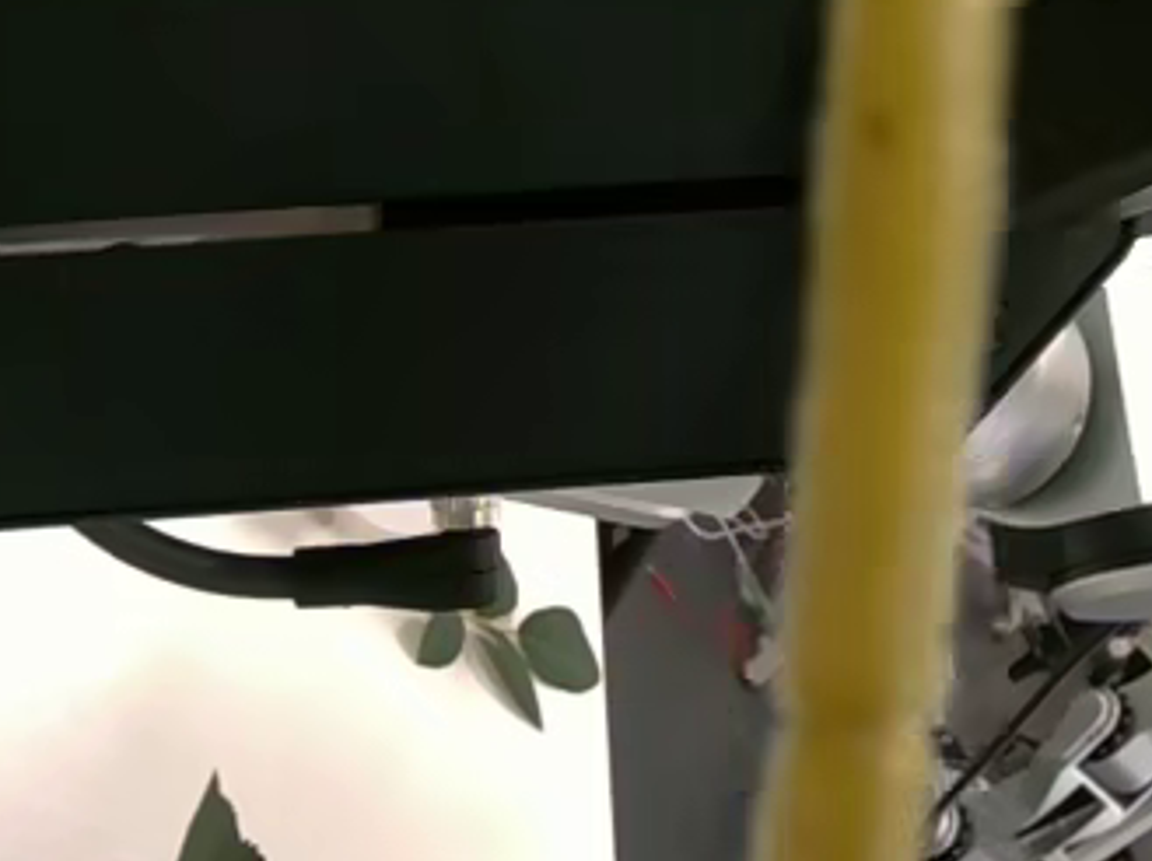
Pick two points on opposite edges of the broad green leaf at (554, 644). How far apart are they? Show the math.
True size ≈ 4.7 cm
Edges: (540, 610), (575, 691)
Size in the image = √((575 - 540)² + (691 - 610)²) = 88 px
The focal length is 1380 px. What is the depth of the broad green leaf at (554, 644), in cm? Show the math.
Depth = focal length · true size / size in the image = 1380 · 4.7 / 88 = 73.7 cm
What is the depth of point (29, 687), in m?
0.451
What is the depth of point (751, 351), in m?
0.100
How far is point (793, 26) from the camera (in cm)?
9.5
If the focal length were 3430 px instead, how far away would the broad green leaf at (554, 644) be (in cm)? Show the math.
Depth = focal length · true size / size in the image = 3430 · 4.7 / 88 = 183.2 cm
